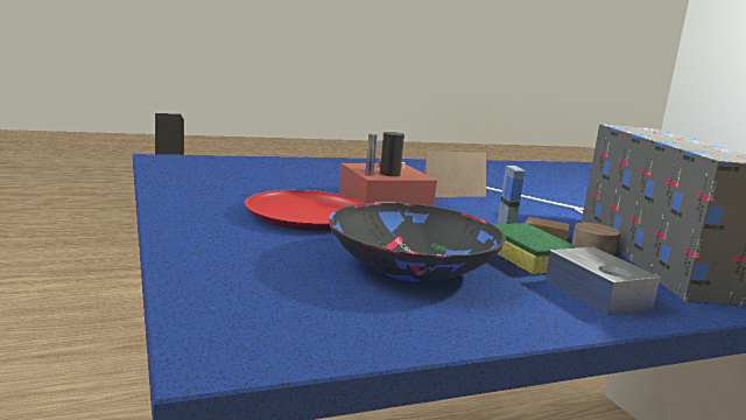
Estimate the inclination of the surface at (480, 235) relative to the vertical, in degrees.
37 deg.
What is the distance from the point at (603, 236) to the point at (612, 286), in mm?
182 mm.
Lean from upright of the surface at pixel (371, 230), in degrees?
50 deg.
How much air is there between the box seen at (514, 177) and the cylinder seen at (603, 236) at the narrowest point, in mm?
73 mm.
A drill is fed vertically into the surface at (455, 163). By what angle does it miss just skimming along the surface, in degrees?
14 deg.
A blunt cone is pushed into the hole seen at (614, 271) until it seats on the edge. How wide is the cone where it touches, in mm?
28 mm.
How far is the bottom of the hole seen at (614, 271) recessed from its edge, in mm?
6 mm.
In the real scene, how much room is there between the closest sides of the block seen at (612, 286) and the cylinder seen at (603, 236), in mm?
83 mm.
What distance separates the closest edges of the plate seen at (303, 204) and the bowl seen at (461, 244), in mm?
37 mm.
